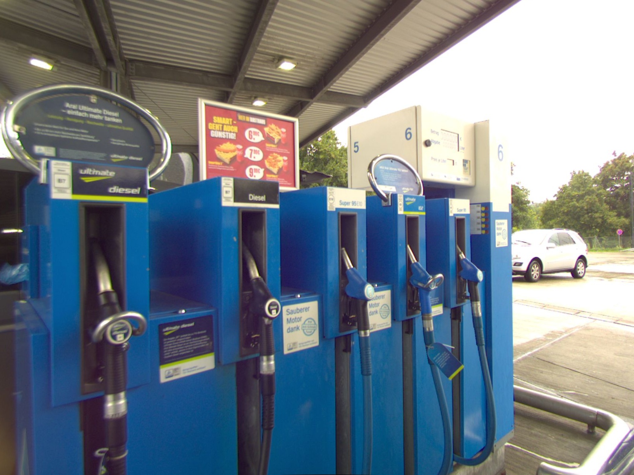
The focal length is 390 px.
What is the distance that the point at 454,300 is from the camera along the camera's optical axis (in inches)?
351

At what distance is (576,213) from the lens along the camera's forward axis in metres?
49.1

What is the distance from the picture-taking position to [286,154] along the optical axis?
1.69m

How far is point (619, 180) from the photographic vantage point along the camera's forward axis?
4799 cm

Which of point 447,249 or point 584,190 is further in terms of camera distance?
point 584,190

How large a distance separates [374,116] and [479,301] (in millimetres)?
7796

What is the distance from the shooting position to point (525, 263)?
12.4 meters

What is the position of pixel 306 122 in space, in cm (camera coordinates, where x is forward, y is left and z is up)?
(154, 4, 43)

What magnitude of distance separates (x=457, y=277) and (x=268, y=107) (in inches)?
507

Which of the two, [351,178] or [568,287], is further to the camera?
[568,287]

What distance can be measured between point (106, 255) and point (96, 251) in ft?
0.33

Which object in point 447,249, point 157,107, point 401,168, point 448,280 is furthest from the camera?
point 447,249

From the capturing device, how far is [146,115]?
1045 millimetres

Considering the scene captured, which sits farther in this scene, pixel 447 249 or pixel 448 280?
pixel 447 249

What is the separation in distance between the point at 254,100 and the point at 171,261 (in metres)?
1.15

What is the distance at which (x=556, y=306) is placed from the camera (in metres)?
8.14

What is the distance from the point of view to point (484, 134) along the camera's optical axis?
2.14m

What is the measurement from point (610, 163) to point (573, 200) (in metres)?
8.71

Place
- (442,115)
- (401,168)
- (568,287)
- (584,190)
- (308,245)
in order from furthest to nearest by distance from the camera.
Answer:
(584,190), (568,287), (308,245), (401,168), (442,115)

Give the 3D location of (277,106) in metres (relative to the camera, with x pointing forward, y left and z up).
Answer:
(1.59, 0.16, 0.51)

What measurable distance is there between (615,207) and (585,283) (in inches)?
1896

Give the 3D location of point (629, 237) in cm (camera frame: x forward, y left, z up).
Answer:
(5106, -4160, -5)

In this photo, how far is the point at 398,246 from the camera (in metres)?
2.20
